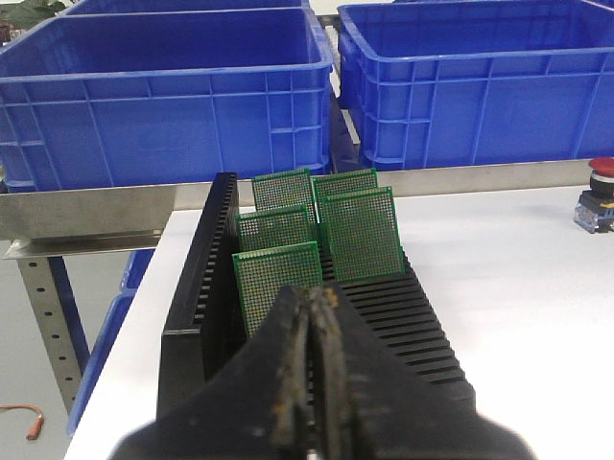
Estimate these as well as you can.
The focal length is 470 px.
Query: How much distance lies between the surface at 531,247 and the surface at 376,164, point to point? Use a full sentence.
Result: The vector from the surface at 531,247 to the surface at 376,164 has a length of 21.4 cm.
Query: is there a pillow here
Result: No
Query: Range to the surface at 200,100? Use a full sentence.
Result: The estimated depth of the surface at 200,100 from the camera is 55.1 cm.
